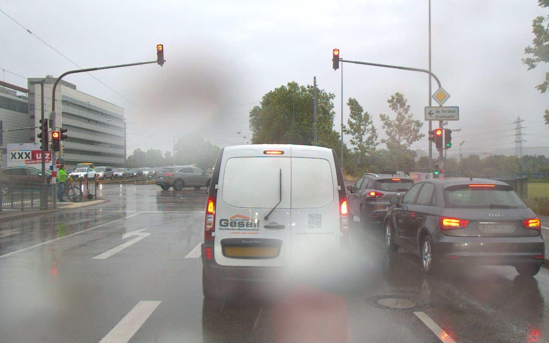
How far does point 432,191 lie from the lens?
746 centimetres

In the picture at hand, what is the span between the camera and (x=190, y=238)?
570cm

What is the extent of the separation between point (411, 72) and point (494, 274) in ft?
56.4

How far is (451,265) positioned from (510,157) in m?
16.8

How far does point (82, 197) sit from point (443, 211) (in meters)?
19.8

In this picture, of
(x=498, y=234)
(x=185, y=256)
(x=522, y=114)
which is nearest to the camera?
(x=185, y=256)

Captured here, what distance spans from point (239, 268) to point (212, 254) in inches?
14.4

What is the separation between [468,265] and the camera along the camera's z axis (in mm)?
7181

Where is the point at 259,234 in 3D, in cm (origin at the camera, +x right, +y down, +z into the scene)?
(-17, 67, 574)

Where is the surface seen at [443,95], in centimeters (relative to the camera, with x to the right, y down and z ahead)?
(757, -326, 2299)

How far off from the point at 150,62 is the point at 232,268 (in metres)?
18.8

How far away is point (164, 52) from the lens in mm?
22508

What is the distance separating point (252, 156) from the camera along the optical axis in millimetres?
5830

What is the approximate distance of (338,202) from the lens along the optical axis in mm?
5770

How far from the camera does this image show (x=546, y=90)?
1832cm

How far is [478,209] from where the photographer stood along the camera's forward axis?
736 cm

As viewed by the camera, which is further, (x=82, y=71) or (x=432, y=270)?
(x=82, y=71)

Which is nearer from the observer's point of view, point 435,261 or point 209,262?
point 209,262

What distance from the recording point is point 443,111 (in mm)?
22916

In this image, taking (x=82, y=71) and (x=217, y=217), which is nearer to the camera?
(x=217, y=217)

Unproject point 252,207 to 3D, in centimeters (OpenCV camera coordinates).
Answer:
(-25, 38, 576)

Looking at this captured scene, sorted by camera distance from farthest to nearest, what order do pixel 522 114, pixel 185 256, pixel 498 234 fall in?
pixel 522 114, pixel 498 234, pixel 185 256

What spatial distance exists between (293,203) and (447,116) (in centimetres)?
1889
